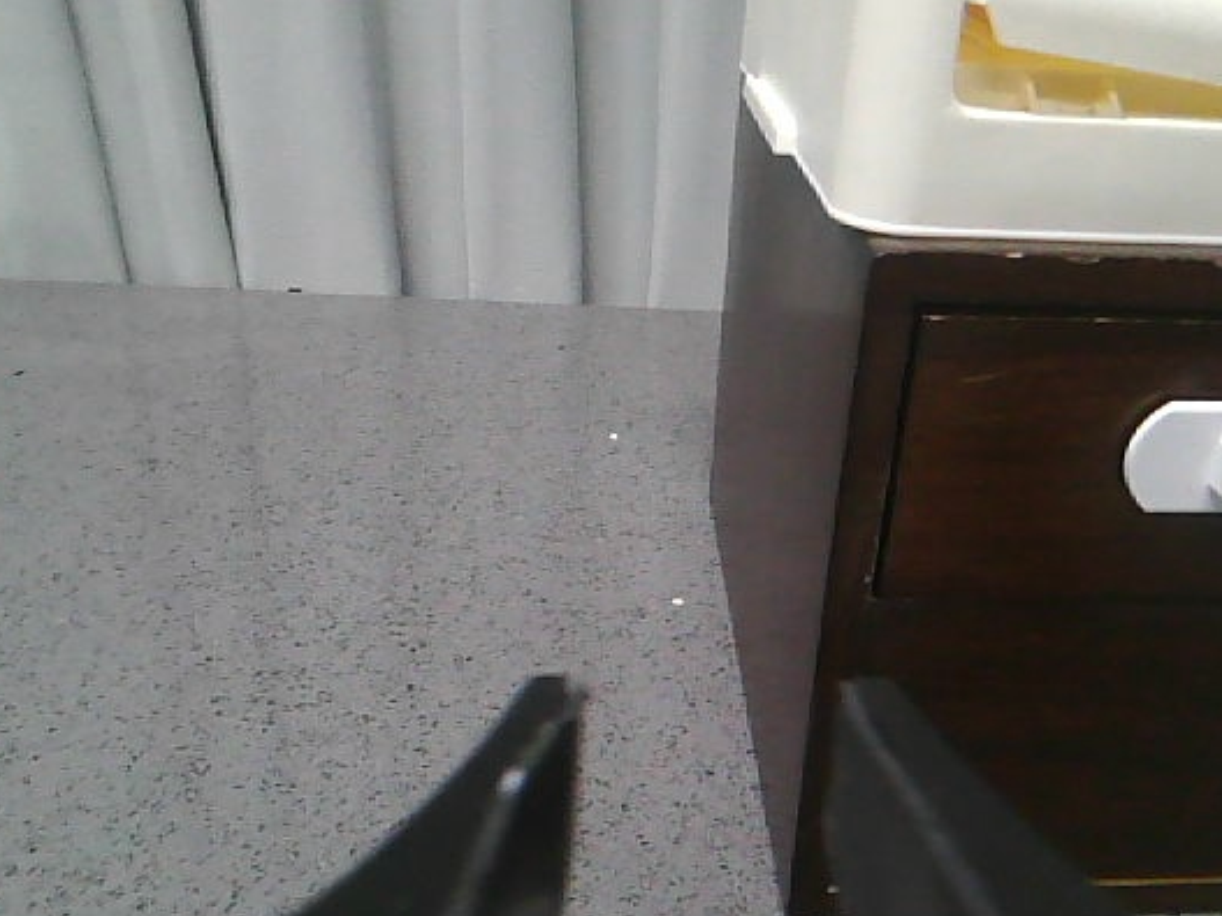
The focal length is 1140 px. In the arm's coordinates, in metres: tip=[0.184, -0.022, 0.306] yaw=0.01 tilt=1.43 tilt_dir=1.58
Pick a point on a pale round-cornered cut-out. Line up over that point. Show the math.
Pale round-cornered cut-out: pixel (1174, 467)
Spot straight below the gripper: below the picture
Error right in the picture ≈ 0.117 m
Error up in the picture ≈ 0.154 m
Picture right, in the arm's axes = (cos(yaw), sin(yaw)) = (cos(0.01), sin(0.01)) = (1.000, 0.010)
Picture up, in the arm's axes = (-sin(yaw), cos(yaw)) = (-0.010, 1.000)
Move = error right × picture right + error up × picture up = 0.117 × (1.000, 0.010) + 0.154 × (-0.010, 1.000) = (0.115, 0.155) m
Target = tip + move = (0.184, -0.022) + (0.115, 0.155) = (0.299, 0.133) m
Length of the move = √(0.115² + 0.155²) = 0.193 m
Lined up before moving (within 0.02 m)? 0.193 ≥ 0.02, so no
